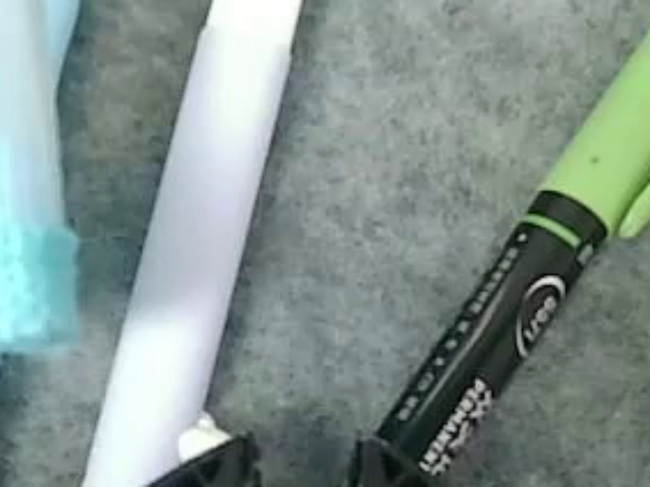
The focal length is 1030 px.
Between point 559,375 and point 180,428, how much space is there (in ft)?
0.17

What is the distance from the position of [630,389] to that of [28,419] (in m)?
0.08

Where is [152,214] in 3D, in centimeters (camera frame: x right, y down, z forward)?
(-2.2, -0.4, 13.5)

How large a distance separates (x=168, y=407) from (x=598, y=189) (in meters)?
0.06

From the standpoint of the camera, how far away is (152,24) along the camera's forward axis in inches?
5.57

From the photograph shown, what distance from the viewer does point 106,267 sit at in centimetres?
13.6

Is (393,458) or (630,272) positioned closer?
(393,458)

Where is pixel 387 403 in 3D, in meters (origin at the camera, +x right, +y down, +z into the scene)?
(0.008, 0.022, 0.139)

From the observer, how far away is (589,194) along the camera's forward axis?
139 millimetres

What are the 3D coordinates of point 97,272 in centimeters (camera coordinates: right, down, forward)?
(-3.0, 0.4, 13.6)

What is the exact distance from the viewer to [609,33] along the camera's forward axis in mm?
151

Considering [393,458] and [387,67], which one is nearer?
[393,458]

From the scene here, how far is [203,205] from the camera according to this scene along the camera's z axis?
0.450ft

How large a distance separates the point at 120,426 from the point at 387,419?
0.04 meters

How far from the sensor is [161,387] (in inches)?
5.16

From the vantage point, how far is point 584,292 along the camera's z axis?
145 mm

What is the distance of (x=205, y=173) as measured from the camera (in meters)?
0.14

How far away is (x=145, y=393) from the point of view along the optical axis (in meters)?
0.13
